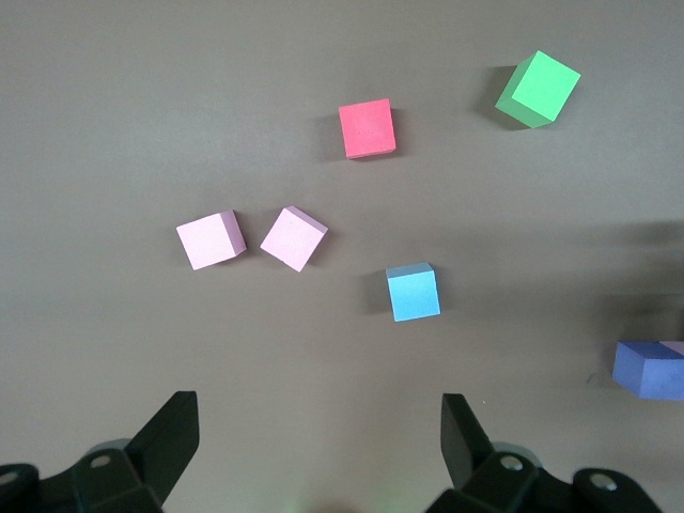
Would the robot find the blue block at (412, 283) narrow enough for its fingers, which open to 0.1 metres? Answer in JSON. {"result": true}
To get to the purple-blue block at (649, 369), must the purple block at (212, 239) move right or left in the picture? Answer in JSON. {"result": "right"}
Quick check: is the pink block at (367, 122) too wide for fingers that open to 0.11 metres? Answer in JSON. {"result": false}
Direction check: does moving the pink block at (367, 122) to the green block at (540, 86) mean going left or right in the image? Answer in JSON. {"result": "right"}
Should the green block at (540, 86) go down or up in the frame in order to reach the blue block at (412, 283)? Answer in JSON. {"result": "down"}
